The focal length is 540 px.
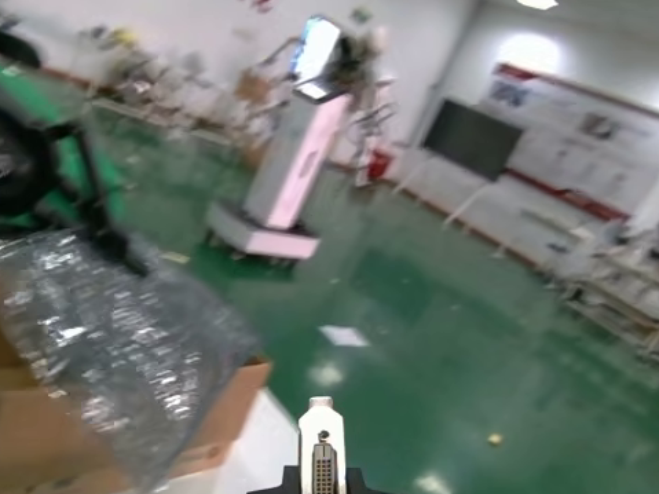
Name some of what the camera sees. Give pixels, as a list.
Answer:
- bracket [321,479]

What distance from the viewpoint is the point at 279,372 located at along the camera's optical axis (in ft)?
8.135

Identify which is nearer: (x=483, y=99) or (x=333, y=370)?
(x=333, y=370)

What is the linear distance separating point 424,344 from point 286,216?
4.150 feet

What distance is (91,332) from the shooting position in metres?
0.322

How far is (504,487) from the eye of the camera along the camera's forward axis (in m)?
2.420

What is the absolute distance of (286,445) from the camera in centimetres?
78.1

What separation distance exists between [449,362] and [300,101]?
1925 millimetres

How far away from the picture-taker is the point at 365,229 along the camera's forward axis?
610.6 cm

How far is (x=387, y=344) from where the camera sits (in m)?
3.374

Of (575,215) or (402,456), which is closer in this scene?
(402,456)

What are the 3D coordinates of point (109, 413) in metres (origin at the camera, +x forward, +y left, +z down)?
(0.304, 0.130, 0.098)

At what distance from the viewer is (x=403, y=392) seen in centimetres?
286.7

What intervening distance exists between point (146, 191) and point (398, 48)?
534.0 centimetres

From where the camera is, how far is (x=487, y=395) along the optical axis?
3.342 m

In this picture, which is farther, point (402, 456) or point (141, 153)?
point (141, 153)

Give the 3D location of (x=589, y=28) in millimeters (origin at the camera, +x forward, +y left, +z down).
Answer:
(7694, -3502, -2944)

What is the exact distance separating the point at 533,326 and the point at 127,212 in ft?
13.110
